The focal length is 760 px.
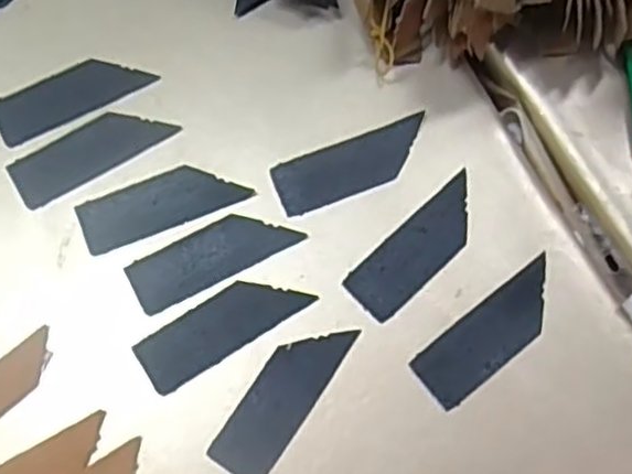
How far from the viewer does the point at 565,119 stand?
0.31 m

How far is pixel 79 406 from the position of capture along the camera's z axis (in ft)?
0.91

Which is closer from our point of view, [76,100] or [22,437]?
[22,437]

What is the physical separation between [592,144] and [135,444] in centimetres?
20.9

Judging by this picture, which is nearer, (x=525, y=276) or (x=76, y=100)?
(x=525, y=276)

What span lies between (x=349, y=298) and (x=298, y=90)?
92mm

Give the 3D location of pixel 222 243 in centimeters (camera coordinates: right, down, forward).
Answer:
(-3.6, 0.2, 29.8)

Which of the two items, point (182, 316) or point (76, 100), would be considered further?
point (76, 100)

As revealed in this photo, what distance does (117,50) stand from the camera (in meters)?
0.33

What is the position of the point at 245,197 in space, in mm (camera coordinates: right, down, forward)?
(-28, -16, 304)

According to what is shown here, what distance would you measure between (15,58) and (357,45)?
14.6 cm

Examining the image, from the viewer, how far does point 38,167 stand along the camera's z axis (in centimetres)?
31.0

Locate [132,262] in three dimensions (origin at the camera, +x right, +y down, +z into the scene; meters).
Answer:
(-0.070, 0.010, 0.296)

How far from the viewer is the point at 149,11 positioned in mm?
334

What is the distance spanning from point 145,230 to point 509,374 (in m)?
0.15

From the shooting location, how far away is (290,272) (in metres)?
0.29

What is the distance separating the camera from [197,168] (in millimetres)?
308

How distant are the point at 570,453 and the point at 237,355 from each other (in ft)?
0.41

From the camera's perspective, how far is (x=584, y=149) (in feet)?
0.99

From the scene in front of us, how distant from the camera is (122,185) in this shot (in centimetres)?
30.7

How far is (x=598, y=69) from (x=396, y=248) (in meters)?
0.11
